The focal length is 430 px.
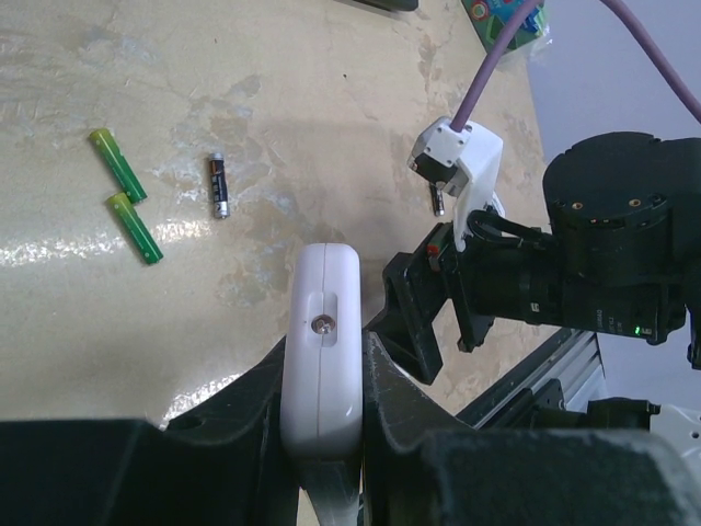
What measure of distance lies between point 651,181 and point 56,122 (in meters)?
0.295

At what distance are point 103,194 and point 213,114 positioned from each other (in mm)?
94

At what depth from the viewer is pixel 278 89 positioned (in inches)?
13.12

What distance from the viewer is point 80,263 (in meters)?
0.228

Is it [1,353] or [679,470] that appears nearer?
[679,470]

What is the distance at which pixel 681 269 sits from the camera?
0.205 metres

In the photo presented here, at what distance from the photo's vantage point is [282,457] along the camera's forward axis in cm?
9.0

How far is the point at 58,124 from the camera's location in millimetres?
228

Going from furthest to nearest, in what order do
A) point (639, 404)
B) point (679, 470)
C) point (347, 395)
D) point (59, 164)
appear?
point (639, 404) → point (59, 164) → point (347, 395) → point (679, 470)

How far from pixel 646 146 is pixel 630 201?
3.1cm

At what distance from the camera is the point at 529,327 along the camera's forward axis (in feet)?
1.927

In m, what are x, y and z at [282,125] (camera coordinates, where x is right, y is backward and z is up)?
(-0.059, -0.332, 0.110)

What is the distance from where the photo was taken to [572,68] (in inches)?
26.70

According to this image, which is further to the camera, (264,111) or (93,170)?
(264,111)

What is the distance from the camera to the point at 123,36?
0.256m

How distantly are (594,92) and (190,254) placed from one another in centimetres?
67.3

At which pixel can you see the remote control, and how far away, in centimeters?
[321,289], 9.8 centimeters

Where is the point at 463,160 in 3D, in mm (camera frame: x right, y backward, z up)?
(62, -247, 61)
